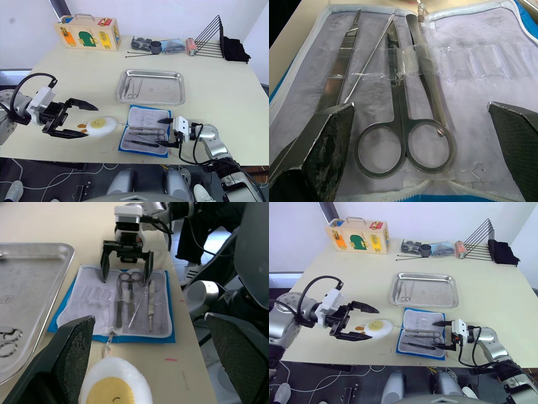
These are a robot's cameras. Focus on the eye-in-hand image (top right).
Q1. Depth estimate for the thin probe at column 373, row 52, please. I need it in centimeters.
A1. 13.4 cm

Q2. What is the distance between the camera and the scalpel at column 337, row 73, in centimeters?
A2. 12.2 cm

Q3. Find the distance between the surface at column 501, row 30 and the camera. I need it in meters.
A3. 0.144 m

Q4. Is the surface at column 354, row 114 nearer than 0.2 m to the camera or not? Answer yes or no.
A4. yes

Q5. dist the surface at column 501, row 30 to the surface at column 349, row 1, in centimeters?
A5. 15.8 cm

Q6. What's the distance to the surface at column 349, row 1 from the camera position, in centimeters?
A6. 20.8 cm

